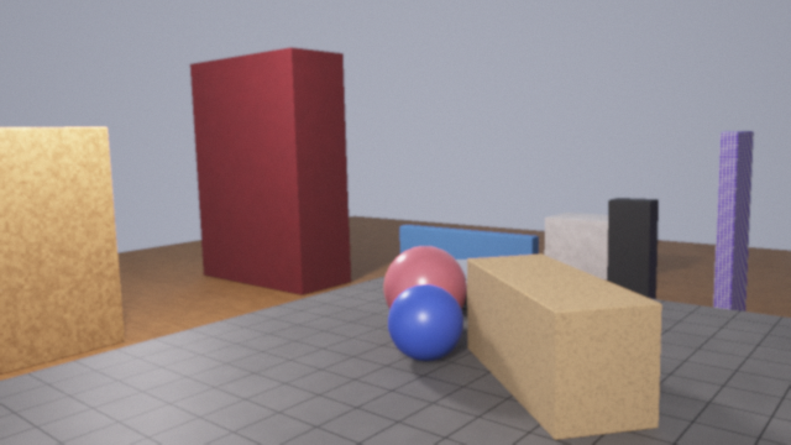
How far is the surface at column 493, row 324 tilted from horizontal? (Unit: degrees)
approx. 90 degrees
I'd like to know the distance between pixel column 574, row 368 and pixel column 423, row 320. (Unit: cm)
approx. 13.2 cm
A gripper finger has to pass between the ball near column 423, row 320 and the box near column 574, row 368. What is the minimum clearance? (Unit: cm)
approx. 0.9 cm
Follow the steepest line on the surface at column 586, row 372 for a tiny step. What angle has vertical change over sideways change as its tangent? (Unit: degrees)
approx. 90 degrees
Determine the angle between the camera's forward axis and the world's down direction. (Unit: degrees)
approx. 83 degrees
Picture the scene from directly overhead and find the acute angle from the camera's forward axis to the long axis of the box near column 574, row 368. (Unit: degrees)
approx. 11 degrees
